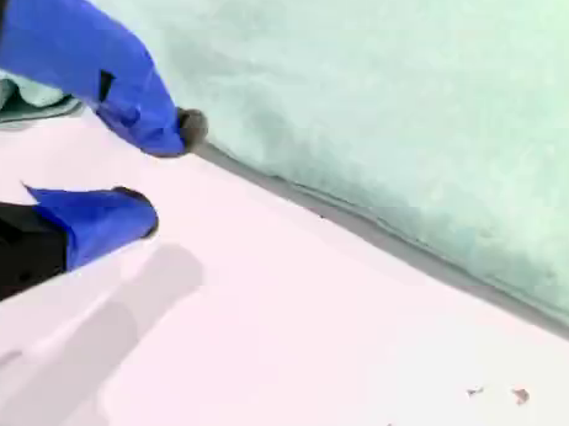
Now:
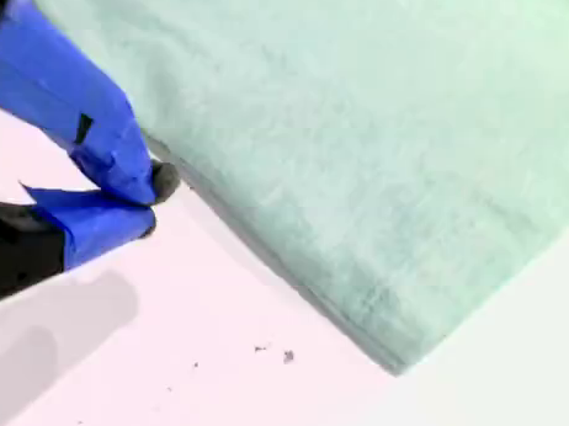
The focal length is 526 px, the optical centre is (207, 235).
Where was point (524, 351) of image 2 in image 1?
out of view
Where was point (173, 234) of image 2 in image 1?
[303, 268]
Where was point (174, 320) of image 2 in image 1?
[333, 368]
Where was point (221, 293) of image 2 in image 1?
[382, 326]
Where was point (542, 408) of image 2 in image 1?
out of view
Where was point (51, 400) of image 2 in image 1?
out of view
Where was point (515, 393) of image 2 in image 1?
out of view
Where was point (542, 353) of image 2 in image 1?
out of view
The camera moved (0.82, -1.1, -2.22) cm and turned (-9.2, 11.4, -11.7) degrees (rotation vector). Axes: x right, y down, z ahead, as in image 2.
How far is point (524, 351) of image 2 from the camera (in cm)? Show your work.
Same point in image 1: out of view, so can't triangulate
Depth by eye ≈ 15.0 cm
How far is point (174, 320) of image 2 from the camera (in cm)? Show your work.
Same point in image 1: (333, 368)
Lens distortion: too large to triangulate
Depth by eye ≈ 15.6 cm
